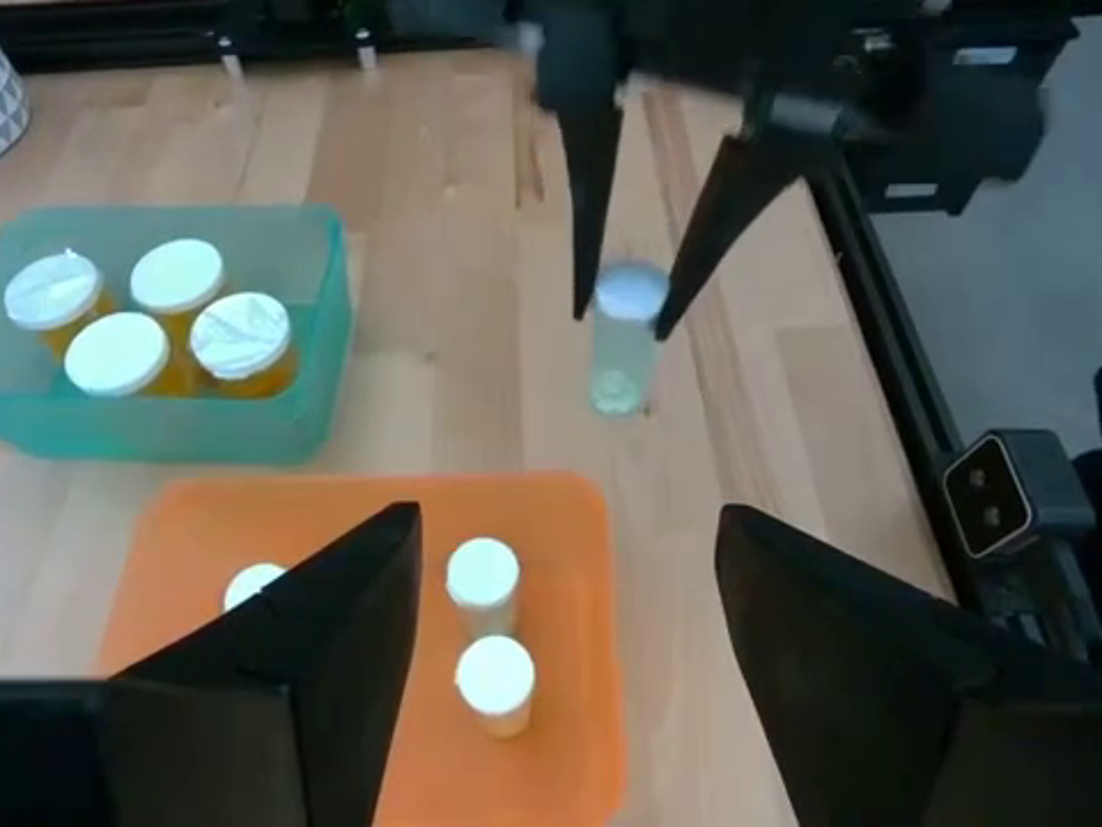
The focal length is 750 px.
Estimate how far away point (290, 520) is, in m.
0.323
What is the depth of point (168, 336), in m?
0.356
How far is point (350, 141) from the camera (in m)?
0.533
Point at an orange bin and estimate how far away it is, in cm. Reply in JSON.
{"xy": [196, 552], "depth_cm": 32.9}
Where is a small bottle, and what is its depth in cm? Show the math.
Location: (625, 341)
Edge pixels: (593, 334), (657, 344)
Size in pixels = sqrt((657 - 593)**2 + (344 - 334)**2) = 65 px
Physical size ~ 2.5 cm
Distance = focal length * physical size / size in pixels = 750 * 2.5 / 65 = 28.8 cm
